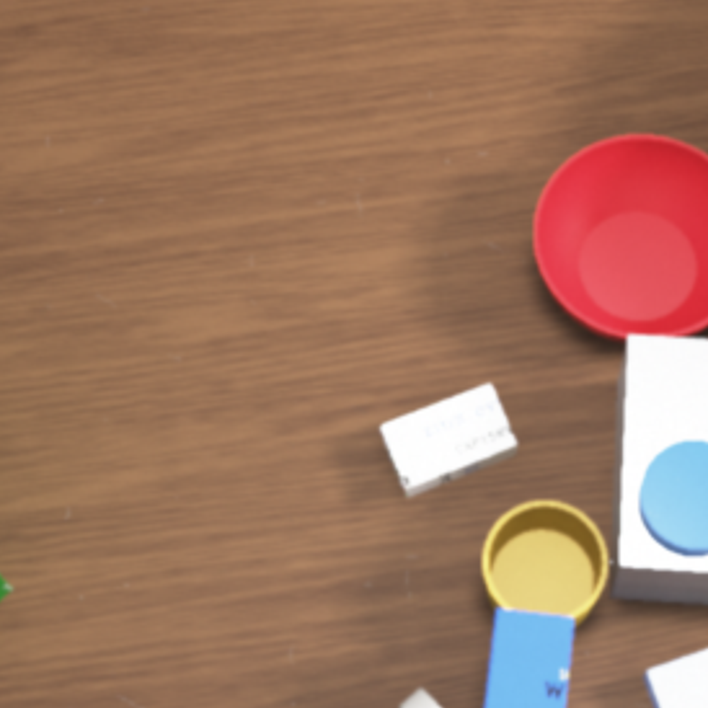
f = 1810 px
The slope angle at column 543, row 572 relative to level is 0°.
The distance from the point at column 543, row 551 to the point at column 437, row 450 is 7.3 centimeters.
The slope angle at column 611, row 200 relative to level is 43°.
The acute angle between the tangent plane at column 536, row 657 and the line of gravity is 90°.
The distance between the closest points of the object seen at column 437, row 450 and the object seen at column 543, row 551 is 3.7 centimeters.
